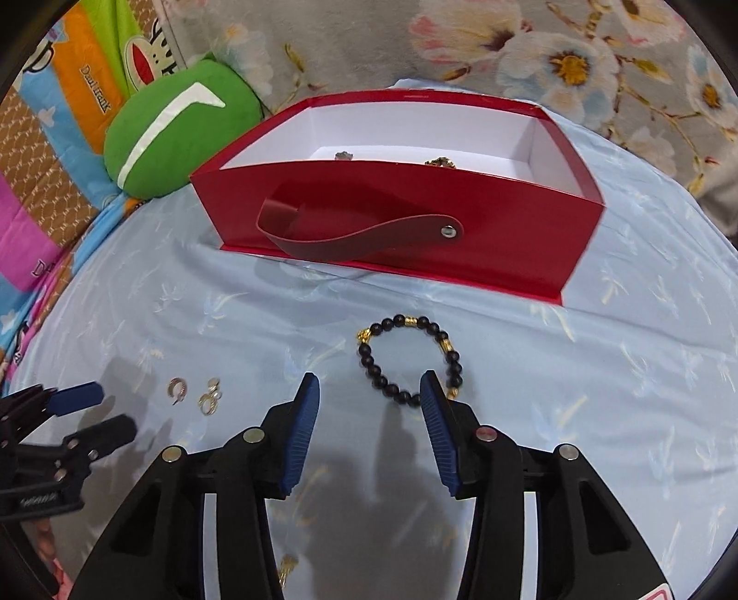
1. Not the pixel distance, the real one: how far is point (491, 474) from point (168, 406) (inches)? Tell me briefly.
In the real scene, point (491, 474) and point (168, 406) are separated by 8.3 inches, point to point.
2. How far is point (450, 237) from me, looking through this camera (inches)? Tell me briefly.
In this image, the depth of point (450, 237) is roughly 7.0 inches.
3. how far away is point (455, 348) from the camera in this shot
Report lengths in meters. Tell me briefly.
Point (455, 348) lies at roughly 0.175 meters from the camera.
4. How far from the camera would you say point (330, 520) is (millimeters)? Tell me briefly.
From the viewpoint of this photo, point (330, 520) is 119 millimeters away.
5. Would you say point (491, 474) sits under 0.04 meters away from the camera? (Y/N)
N
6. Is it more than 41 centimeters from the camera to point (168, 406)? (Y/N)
N
